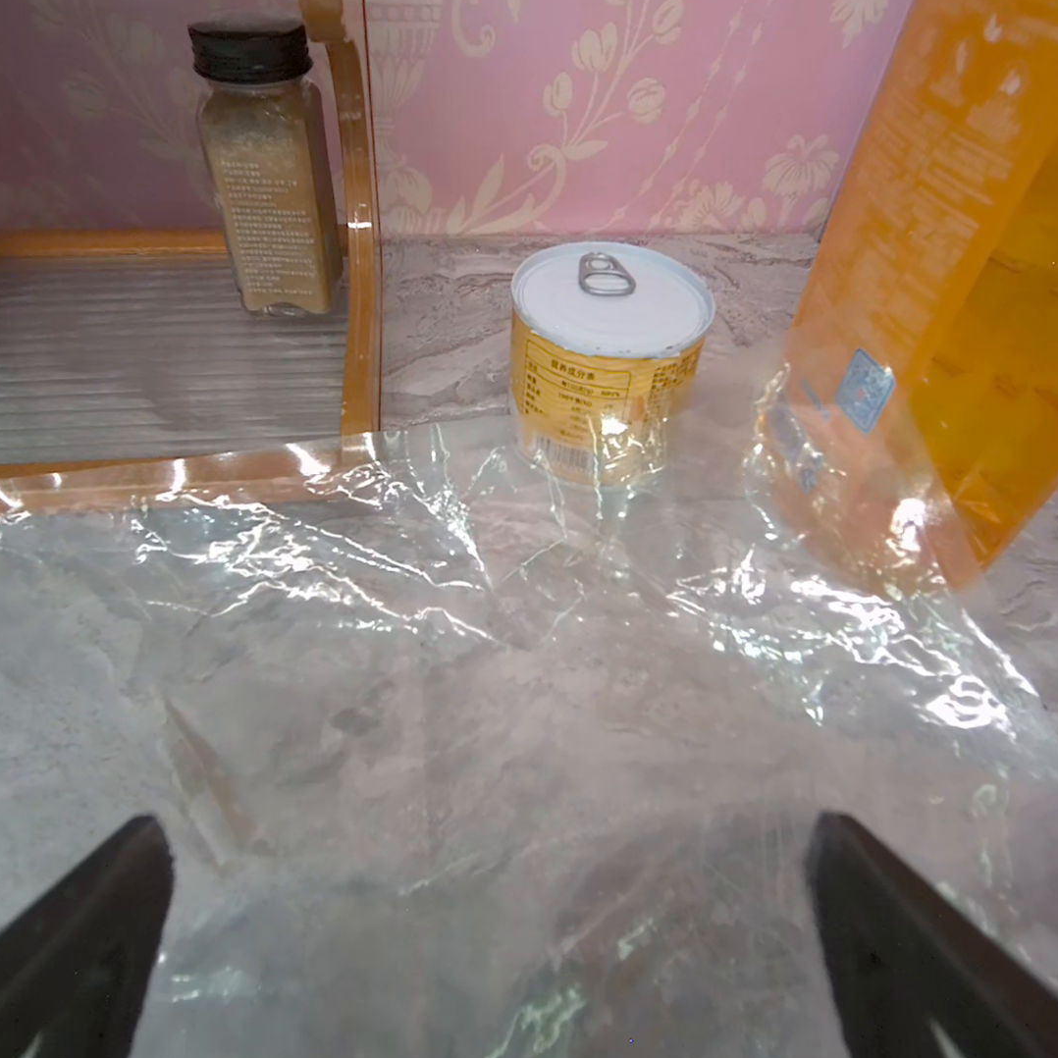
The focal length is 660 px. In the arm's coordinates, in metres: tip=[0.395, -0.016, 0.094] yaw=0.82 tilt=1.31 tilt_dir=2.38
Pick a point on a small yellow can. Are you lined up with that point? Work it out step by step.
Small yellow can: at (615, 315)
Going straight down, the gripper lands at: (472, 1012)
Error right in the image ≈ 0.049 m
Error up in the image ≈ 0.180 m
Image right, in the arm's axes = (cos(yaw), sin(yaw)) = (cos(0.82), sin(0.82)) = (0.682, 0.731)
Image up, in the arm's axes = (-sin(yaw), cos(yaw)) = (-0.731, 0.682)
Move = error right × image right + error up × image up = 0.049 × (0.682, 0.731) + 0.180 × (-0.731, 0.682) = (-0.098, 0.159) m
Target = tip + move = (0.395, -0.016) + (-0.098, 0.159) = (0.297, 0.143) m
Length of the move = √((-0.098)² + 0.159²) = 0.187 m
Lined up (within 0.02 m)? 0.187 ≥ 0.02, so no
